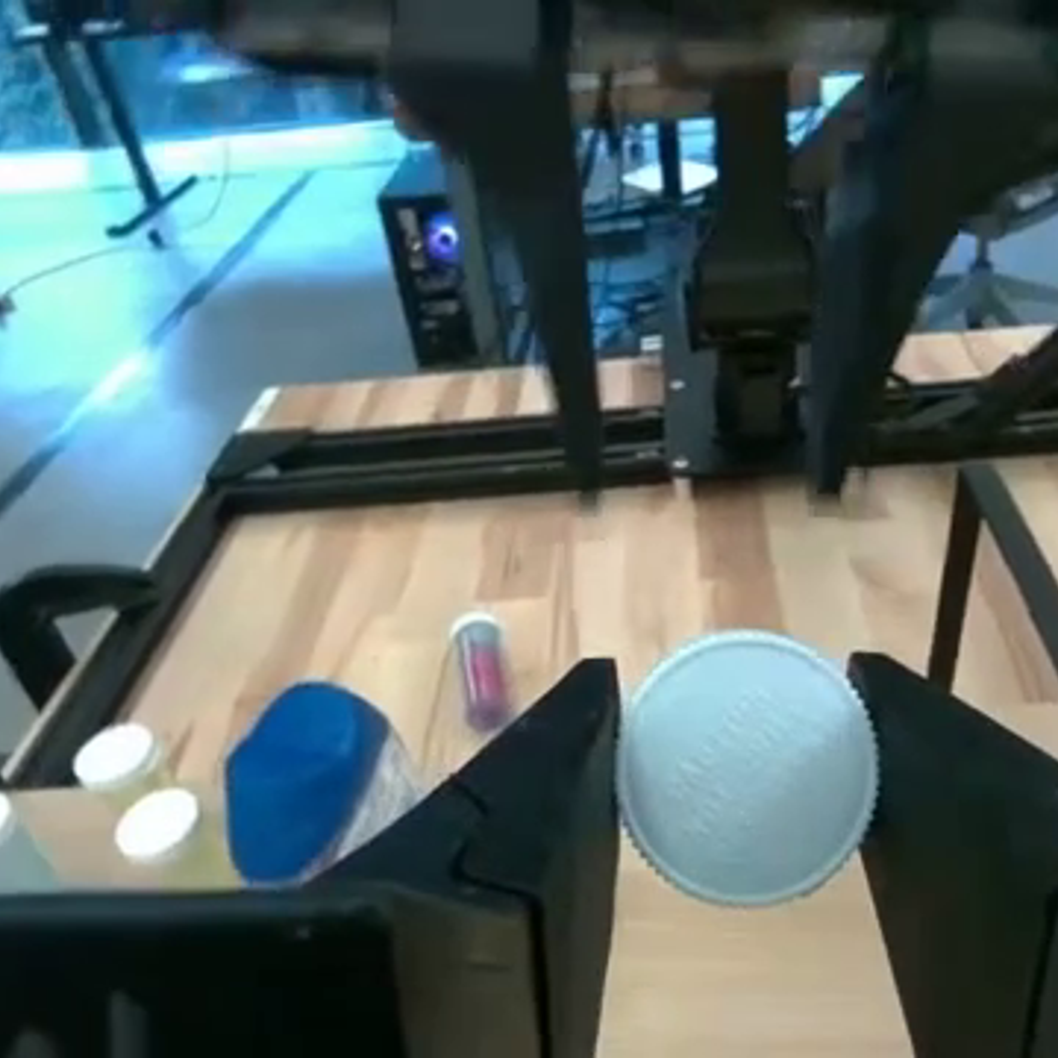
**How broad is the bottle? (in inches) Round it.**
1

